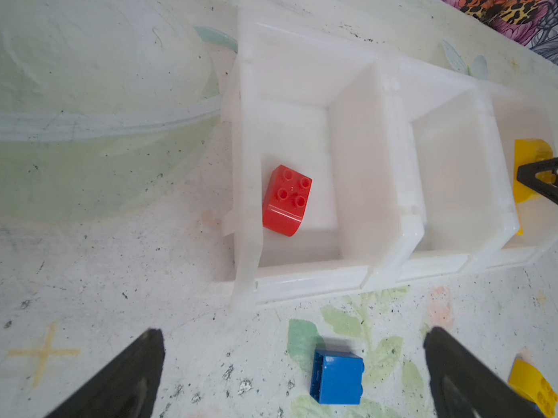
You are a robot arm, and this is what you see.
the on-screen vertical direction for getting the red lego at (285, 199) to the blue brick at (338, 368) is down
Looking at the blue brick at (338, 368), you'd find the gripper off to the left in this shot.
